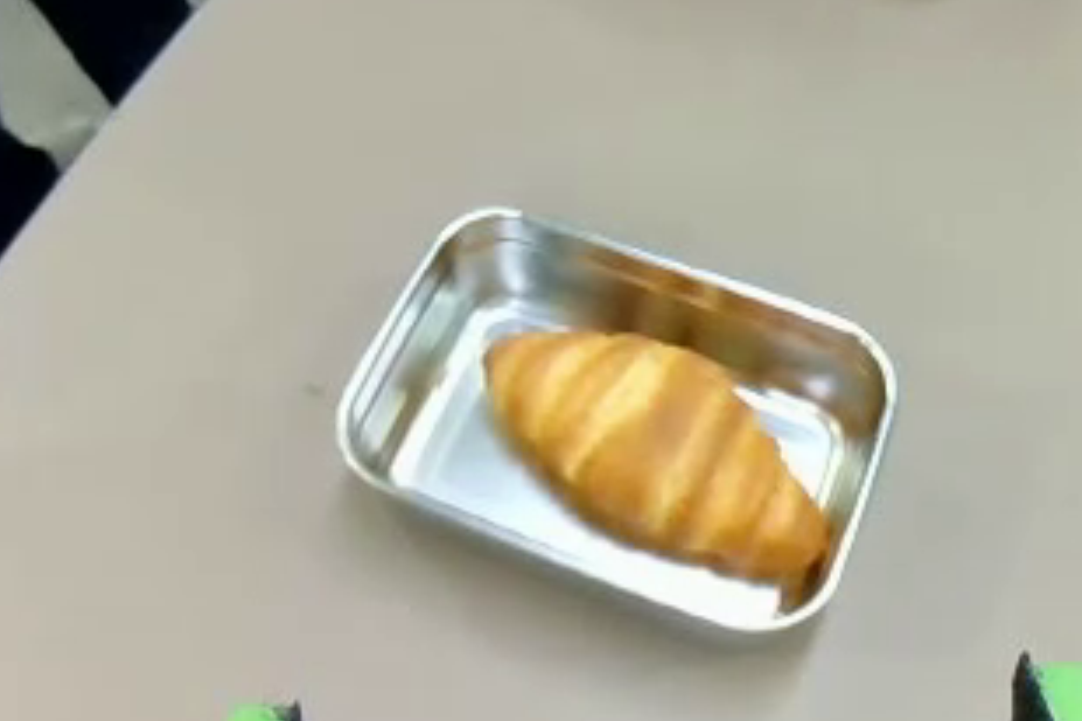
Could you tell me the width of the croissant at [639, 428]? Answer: 7.3cm.
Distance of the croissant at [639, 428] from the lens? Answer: 46.0cm.
